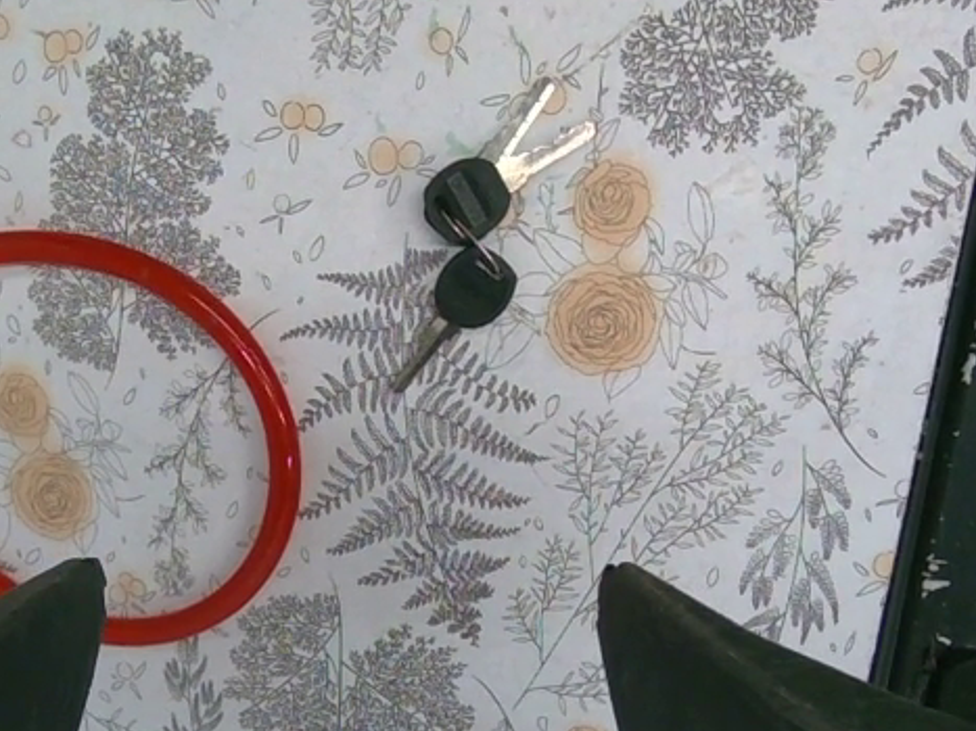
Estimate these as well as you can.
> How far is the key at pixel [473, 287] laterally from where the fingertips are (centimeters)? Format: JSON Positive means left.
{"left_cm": -4.1}
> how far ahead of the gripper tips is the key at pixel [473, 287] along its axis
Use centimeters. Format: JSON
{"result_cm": 17.4}
